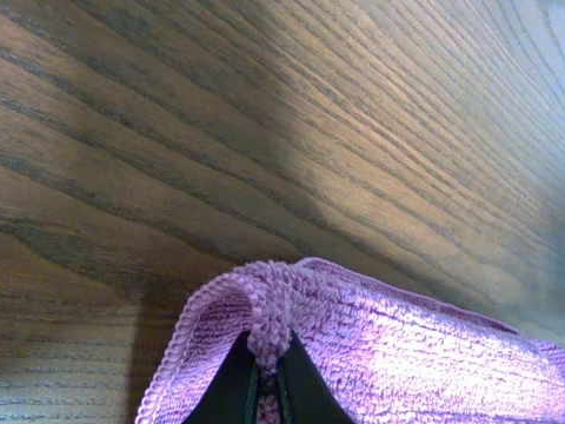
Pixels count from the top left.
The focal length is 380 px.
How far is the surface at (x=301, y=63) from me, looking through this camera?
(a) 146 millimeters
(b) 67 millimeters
a
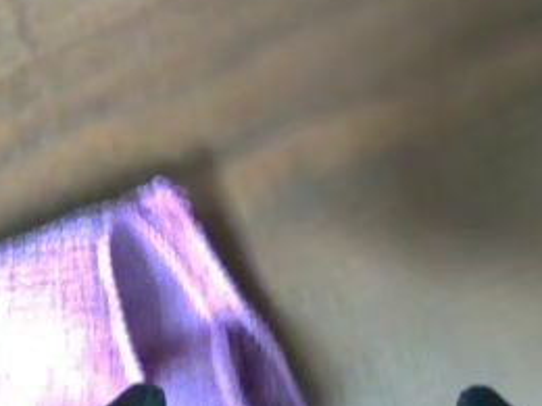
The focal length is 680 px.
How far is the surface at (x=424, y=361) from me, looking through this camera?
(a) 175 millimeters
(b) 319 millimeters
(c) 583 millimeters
a
